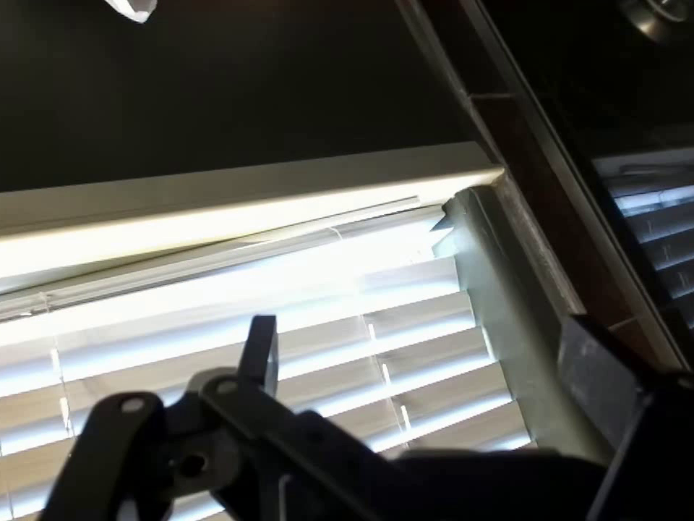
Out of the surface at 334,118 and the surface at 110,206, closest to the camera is the surface at 110,206.
